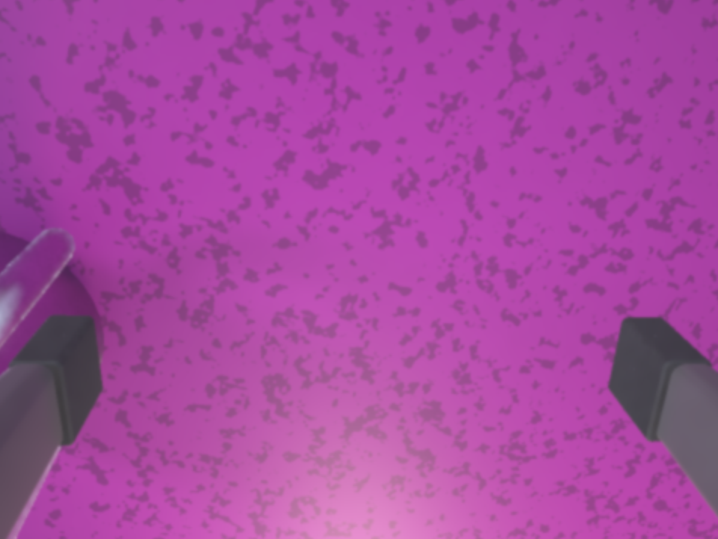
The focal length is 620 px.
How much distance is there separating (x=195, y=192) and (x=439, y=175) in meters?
0.082

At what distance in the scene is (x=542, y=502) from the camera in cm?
28.2

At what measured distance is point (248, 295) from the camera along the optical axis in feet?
0.734

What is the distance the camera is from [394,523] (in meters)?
0.280

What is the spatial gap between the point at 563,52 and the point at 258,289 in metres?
0.128

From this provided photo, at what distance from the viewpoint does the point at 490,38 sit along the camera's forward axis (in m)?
0.191

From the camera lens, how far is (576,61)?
0.197 m

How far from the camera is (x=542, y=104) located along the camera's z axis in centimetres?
20.2

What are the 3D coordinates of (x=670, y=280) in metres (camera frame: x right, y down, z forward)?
(0.116, 0.004, 0.236)

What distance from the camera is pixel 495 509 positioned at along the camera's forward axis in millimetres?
282

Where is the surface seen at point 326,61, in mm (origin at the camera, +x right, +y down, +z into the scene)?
(-10, -64, 190)

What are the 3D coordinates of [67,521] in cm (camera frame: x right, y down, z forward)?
(-12.2, 10.5, 26.4)

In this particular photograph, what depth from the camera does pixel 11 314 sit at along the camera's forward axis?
132mm

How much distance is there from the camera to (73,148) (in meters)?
0.195
